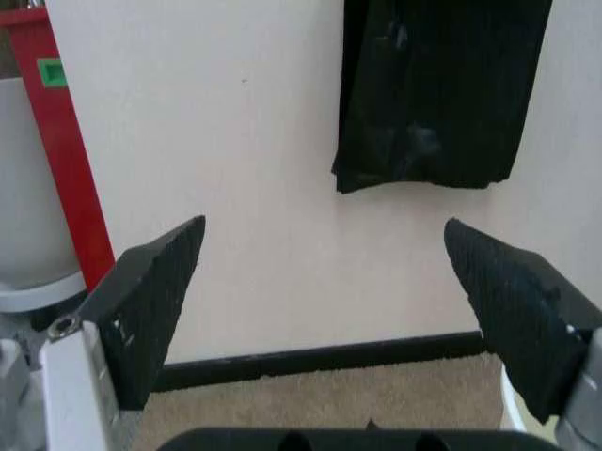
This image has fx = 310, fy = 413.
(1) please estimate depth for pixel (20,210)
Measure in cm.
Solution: 69.9 cm
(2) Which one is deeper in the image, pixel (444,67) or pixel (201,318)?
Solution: pixel (201,318)
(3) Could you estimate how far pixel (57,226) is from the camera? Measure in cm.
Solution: 75.4 cm
